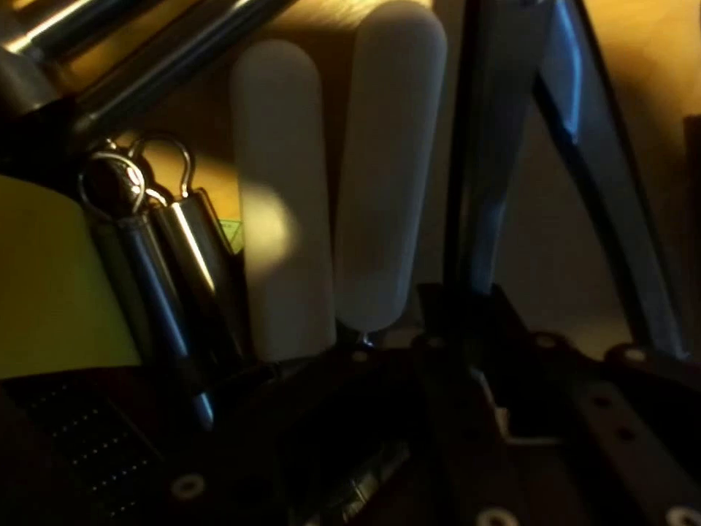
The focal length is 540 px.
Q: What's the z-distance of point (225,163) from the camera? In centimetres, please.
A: about 18 centimetres
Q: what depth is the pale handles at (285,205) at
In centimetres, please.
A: about 17 centimetres
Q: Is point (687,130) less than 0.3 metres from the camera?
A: yes
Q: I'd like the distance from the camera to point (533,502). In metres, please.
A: about 0.08 metres
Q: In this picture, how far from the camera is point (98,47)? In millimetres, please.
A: about 171 millimetres
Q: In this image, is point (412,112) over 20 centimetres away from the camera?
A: no
